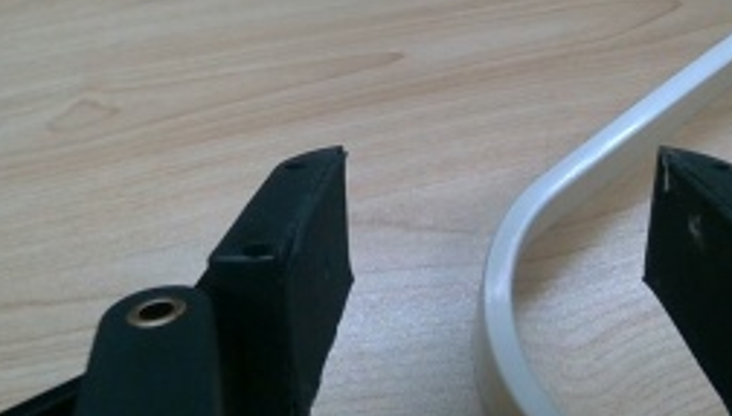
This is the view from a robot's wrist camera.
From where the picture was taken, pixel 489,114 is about 7.4 inches away.
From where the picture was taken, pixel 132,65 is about 8.5 inches away.
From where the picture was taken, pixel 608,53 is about 7.7 inches away.
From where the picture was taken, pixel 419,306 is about 6.4 inches away.
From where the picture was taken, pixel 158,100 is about 8.2 inches away.
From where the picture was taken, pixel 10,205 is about 7.6 inches away.
